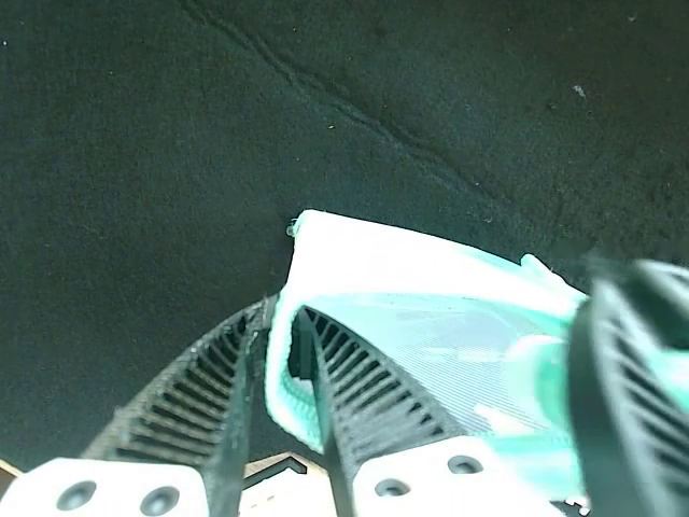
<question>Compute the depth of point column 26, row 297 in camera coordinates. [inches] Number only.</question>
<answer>12.3</answer>
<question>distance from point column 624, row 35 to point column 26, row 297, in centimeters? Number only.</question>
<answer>40.4</answer>
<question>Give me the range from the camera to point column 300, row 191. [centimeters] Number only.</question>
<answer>30.7</answer>
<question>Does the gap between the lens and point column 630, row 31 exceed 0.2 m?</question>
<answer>Yes</answer>
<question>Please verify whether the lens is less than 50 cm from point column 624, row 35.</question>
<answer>Yes</answer>
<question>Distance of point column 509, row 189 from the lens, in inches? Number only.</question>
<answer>11.6</answer>
